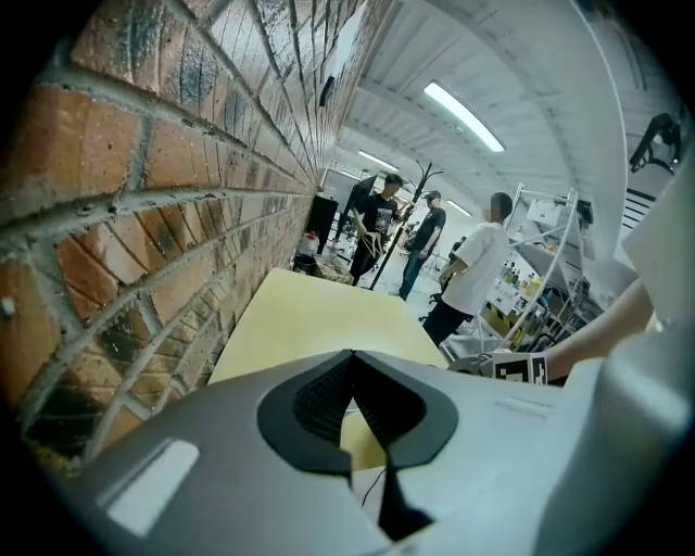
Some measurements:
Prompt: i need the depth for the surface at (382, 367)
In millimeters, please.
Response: That's 83 millimeters.

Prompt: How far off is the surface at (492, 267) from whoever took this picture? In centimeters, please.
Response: Close to 80.0 centimeters.

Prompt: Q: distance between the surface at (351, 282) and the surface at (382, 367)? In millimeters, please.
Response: Looks like 1862 millimeters.

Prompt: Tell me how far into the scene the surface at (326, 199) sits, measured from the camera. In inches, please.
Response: That's 98.0 inches.

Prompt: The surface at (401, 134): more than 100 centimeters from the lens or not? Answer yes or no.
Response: Yes.

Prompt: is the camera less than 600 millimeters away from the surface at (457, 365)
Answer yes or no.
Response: Yes.

